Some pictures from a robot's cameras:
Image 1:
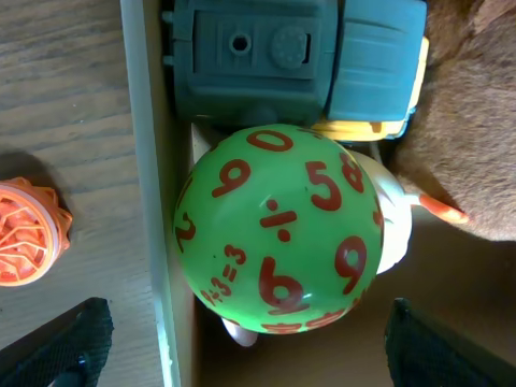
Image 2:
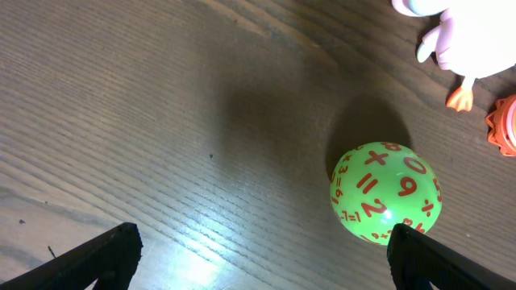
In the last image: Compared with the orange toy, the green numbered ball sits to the left in the photo.
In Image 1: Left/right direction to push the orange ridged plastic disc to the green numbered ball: right.
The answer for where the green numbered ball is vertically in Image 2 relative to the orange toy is down.
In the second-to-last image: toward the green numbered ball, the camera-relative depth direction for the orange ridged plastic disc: closer
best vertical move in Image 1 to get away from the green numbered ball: down
